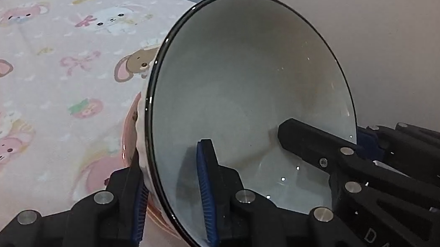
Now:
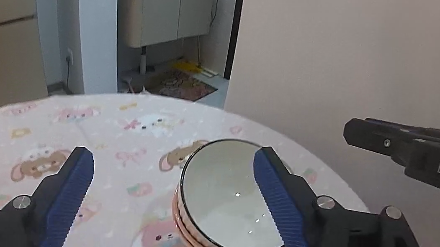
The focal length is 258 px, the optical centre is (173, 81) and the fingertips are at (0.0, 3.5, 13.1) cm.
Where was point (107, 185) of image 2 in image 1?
[45, 103]
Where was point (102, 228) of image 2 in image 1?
[35, 168]
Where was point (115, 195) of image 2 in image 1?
[54, 118]
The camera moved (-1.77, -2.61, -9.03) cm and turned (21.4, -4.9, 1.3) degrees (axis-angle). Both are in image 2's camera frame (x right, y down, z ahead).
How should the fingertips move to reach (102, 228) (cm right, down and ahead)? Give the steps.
Same point in image 1: (35, 168)
Lens distortion: too large to triangulate
Depth ~ 23.9 cm
Right of the camera ~ -7.7 cm
Down from the camera ~ 16.0 cm
Offset = (right, down, depth) - fingertips = (-7.7, 16.0, 23.9) - (0.0, 3.5, 13.1) = (-7.7, 12.5, 10.8) cm
Between the fingers? no
